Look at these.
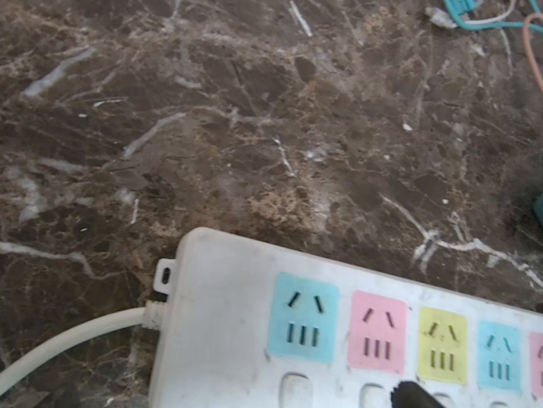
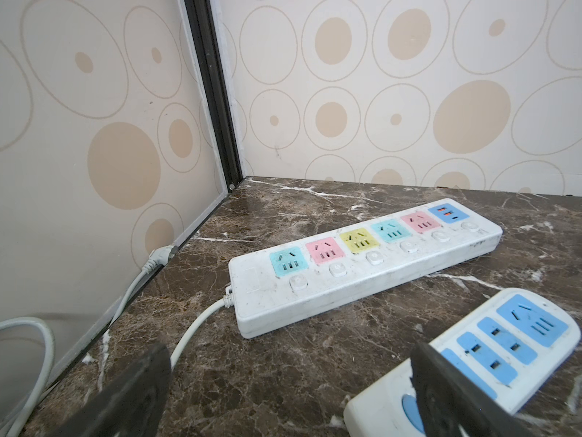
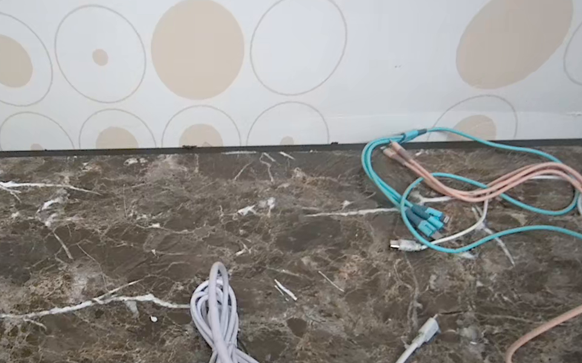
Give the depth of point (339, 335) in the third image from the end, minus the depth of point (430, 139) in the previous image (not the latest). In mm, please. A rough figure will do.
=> -271 millimetres
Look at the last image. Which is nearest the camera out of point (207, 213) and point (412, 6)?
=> Point (207, 213)
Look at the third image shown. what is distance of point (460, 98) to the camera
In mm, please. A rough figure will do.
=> Around 561 millimetres
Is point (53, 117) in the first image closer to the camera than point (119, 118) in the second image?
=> Yes
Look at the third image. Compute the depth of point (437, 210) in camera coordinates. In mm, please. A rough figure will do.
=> Around 460 millimetres
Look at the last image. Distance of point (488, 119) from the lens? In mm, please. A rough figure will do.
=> Around 582 millimetres
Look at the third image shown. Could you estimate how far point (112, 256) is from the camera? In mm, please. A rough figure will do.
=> Around 363 millimetres
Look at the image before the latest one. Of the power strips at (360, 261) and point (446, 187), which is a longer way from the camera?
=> Point (446, 187)
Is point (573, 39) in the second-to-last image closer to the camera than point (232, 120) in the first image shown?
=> No
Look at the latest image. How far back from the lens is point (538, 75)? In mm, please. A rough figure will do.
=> Around 558 millimetres
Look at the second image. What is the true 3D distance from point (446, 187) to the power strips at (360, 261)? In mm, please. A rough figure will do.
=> Around 310 millimetres
